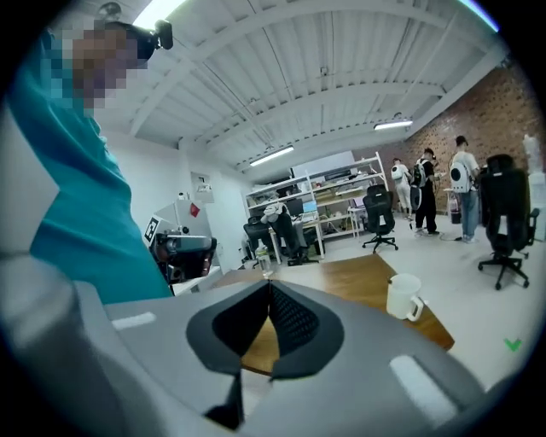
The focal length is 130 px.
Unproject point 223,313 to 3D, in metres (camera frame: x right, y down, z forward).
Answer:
(-0.027, 0.052, 0.056)

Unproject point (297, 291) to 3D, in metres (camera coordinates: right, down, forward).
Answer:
(0.017, 0.053, 0.081)

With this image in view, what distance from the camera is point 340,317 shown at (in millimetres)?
51

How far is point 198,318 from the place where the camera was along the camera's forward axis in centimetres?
4.7

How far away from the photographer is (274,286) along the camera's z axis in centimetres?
9.3

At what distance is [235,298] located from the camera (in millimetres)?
70

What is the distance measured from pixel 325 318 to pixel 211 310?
0.06 meters

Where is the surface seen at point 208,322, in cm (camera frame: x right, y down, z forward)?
(-3.0, 5.0, 4.6)

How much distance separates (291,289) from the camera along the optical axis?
8.5cm

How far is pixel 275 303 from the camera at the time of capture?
9.2 centimetres

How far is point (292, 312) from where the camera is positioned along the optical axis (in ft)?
0.24

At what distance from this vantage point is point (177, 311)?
0.05 meters

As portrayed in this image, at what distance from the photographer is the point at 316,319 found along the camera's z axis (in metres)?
0.05

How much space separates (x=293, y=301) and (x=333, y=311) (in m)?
0.03
